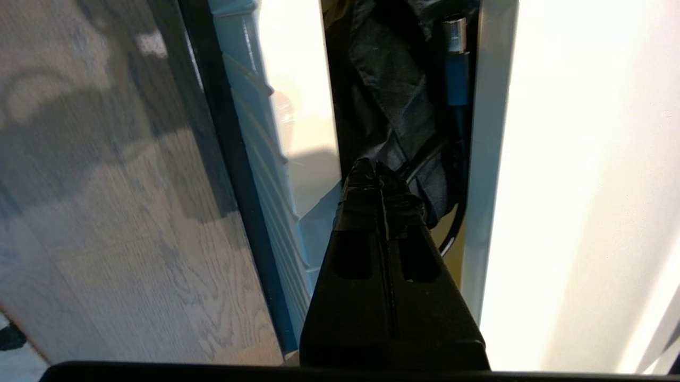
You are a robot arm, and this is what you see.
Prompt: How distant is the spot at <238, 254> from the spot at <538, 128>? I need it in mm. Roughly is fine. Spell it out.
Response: five hundred forty-five millimetres

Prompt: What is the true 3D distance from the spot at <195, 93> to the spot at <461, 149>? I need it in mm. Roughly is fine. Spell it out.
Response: four hundred twenty millimetres

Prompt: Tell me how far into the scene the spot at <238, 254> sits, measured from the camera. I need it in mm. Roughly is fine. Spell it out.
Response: six hundred six millimetres

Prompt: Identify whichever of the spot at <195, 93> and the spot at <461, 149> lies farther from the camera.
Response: the spot at <195, 93>

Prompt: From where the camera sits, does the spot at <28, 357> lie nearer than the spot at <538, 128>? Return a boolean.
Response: false

